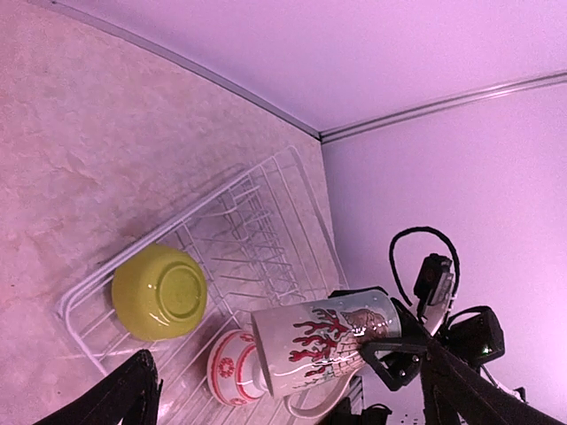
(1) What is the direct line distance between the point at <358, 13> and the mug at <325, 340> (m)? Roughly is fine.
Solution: 0.47 m
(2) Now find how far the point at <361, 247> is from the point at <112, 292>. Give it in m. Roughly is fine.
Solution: 0.71 m
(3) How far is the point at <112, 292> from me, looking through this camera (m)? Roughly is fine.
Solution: 0.28 m
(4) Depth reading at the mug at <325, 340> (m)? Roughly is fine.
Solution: 0.26 m
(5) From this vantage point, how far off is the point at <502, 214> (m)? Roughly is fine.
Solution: 0.66 m
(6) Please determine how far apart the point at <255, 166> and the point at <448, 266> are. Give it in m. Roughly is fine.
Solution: 0.39 m
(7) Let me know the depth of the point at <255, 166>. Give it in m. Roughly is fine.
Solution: 0.58 m
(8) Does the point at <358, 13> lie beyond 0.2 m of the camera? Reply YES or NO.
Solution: YES
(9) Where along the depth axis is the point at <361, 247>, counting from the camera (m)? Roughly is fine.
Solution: 0.87 m
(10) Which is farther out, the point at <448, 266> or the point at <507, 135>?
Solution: the point at <507, 135>
